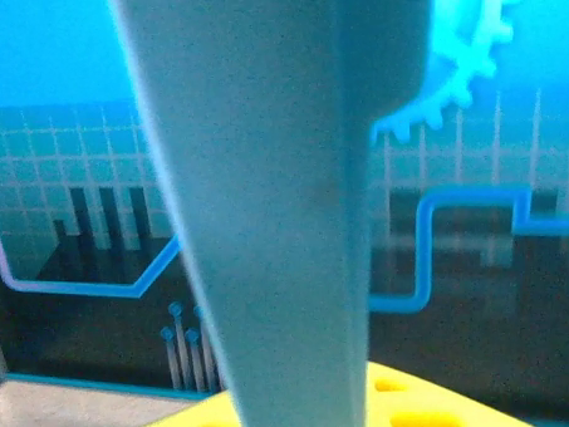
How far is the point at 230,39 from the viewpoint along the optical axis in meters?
0.036

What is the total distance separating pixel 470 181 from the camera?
0.509m

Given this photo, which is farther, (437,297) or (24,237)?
(24,237)

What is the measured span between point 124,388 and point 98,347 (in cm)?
7.1

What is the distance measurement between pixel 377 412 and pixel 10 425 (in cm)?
75.7

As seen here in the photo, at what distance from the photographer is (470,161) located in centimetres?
50.2

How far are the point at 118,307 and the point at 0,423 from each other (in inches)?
8.35

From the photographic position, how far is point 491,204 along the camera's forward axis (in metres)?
0.511

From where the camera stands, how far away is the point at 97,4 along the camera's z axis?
1.831ft

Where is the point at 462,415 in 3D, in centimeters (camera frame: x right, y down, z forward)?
(2.5, 2.9, 6.8)

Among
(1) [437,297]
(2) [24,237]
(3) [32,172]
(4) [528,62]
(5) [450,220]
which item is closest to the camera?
(4) [528,62]

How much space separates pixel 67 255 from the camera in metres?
0.695

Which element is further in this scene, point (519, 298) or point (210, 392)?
point (210, 392)

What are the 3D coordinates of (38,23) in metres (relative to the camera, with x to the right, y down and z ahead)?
(-0.285, -0.221, 0.586)

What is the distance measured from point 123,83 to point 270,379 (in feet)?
1.935

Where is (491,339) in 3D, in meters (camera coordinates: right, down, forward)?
(0.244, 0.149, 0.563)

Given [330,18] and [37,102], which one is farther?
[37,102]

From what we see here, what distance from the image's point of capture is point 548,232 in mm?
504

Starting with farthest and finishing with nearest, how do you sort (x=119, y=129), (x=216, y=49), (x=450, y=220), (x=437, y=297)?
(x=119, y=129) → (x=437, y=297) → (x=450, y=220) → (x=216, y=49)

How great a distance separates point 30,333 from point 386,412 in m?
0.816

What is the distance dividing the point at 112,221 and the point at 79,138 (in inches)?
4.38

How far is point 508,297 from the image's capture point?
1.771 feet

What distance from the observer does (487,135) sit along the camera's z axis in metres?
0.489
